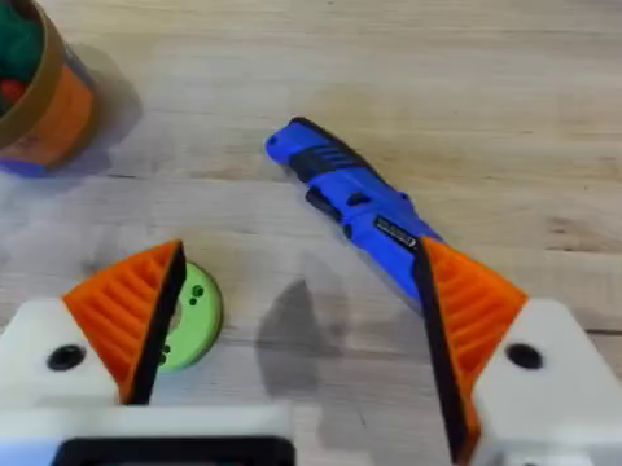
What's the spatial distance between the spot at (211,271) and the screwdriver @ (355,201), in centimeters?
13.1 centimeters.

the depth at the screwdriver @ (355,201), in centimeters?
35.1 centimeters.

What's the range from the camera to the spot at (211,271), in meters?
0.386 meters.

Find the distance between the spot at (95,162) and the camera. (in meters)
0.418 meters.

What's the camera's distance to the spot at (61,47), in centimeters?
35.4 centimeters.

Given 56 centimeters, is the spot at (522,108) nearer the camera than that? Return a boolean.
True

